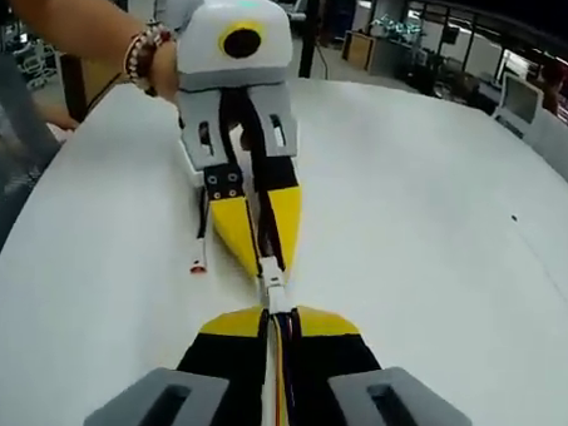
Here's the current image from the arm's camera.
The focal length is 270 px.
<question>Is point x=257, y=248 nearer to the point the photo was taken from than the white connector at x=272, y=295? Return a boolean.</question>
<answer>False</answer>
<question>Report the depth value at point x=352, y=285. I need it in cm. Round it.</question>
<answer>Approx. 18 cm</answer>
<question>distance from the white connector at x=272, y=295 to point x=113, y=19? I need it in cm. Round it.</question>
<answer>Approx. 29 cm</answer>
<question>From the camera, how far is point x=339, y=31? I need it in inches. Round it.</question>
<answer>Approx. 187 in</answer>
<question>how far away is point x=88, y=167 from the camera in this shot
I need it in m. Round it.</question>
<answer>Approx. 0.23 m</answer>
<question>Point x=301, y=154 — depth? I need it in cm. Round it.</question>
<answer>Approx. 30 cm</answer>
